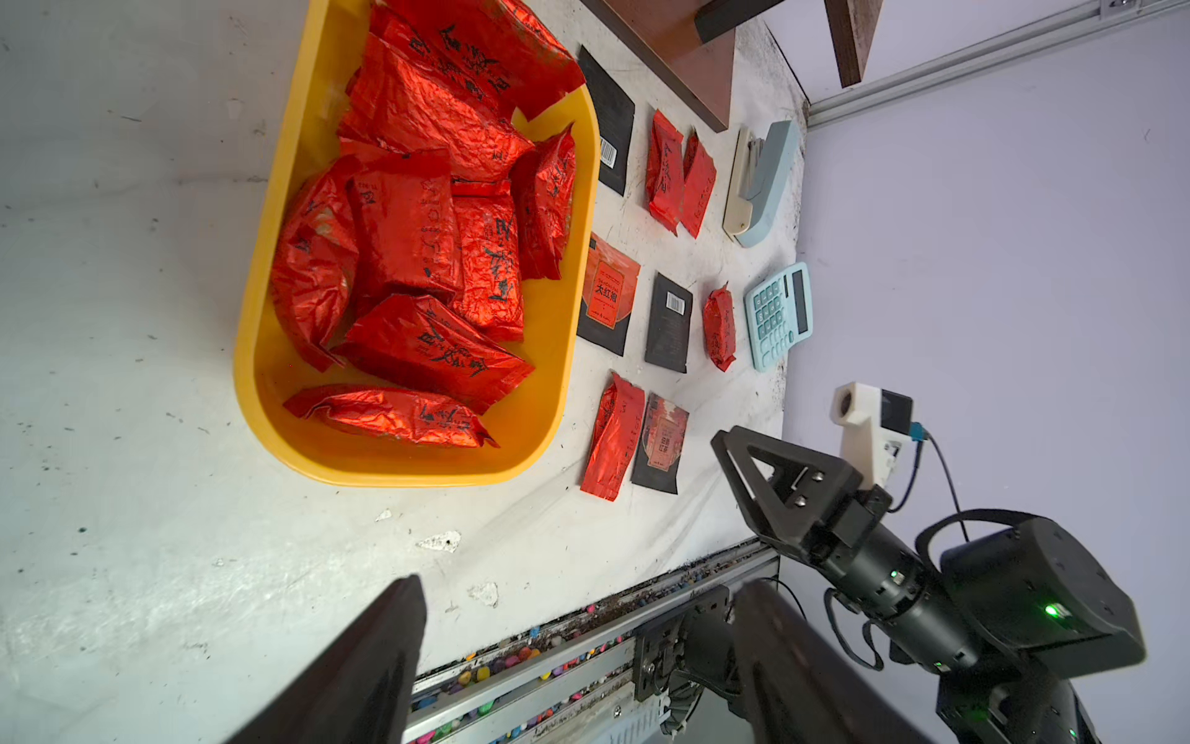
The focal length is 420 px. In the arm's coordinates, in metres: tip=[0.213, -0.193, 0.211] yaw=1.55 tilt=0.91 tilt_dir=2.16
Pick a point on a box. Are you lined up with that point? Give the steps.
Box: at (419, 473)
Where the gripper would land if lowered vertically: (372, 491)
Offset right in the image ~ 0.022 m
Offset up in the image ~ 0.003 m
Image right, in the arm's axes = (cos(yaw), sin(yaw)) = (cos(1.55), sin(1.55)) = (0.021, 1.000)
Image up, in the arm's axes = (-sin(yaw), cos(yaw)) = (-1.000, 0.021)
Move = offset right * image right + offset up * image up = 0.022 * (0.021, 1.000) + 0.003 * (-1.000, 0.021) = (-0.003, 0.022) m
Goal = tip + move = (0.213, -0.193) + (-0.003, 0.022) = (0.210, -0.171) m
Distance to move = sqrt((-0.003)**2 + 0.022**2) = 0.022 m
Lined up (within 0.02 m)? 0.022 >= 0.02, so no
